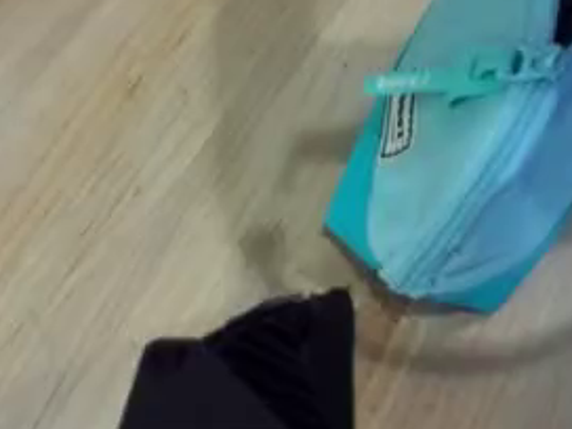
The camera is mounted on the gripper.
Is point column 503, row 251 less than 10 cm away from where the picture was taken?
no
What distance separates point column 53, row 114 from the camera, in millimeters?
329 mm
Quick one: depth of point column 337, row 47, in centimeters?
34.4 cm
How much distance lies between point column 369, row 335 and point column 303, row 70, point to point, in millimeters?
123 mm
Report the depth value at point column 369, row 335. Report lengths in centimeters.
28.6 cm
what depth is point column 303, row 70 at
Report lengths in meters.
0.338 m
